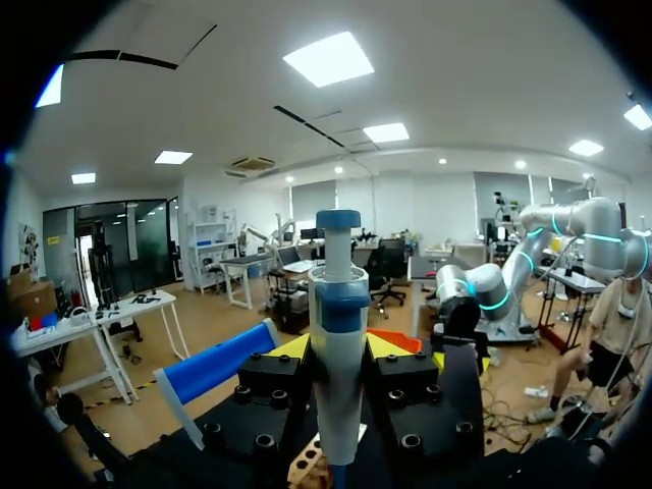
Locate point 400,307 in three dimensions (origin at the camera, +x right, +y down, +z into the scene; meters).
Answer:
(0.930, 0.755, 2.998)

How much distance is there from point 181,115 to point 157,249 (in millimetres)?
4081

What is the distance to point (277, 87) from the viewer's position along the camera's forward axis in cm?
157.5

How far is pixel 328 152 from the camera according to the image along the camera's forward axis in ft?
12.34

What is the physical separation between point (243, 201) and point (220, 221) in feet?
3.23

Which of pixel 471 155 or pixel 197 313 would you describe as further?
pixel 471 155

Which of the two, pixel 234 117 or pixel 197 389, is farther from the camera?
pixel 234 117

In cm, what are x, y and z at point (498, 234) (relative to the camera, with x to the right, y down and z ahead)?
(389.2, -49.3, 414.0)

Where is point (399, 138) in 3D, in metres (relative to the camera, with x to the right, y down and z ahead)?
(0.981, -1.831, 2.926)

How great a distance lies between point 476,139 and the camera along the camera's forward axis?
261.9 cm

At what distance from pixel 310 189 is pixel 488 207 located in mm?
4840

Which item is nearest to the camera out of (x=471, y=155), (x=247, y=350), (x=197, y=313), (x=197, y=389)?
(x=197, y=389)

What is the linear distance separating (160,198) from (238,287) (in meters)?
3.34

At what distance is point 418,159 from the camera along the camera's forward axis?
3851 millimetres

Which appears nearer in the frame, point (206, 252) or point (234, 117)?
point (234, 117)

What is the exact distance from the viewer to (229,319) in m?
2.73

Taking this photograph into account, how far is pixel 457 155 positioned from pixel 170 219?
6831 mm

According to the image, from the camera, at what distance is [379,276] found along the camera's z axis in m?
2.78

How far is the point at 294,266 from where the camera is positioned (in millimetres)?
2478

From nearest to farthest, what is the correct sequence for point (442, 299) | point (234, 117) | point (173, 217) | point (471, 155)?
point (442, 299)
point (234, 117)
point (471, 155)
point (173, 217)

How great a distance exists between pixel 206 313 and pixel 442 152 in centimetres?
486.5

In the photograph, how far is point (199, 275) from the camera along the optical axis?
3.84 meters

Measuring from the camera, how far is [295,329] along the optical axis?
97.67 inches
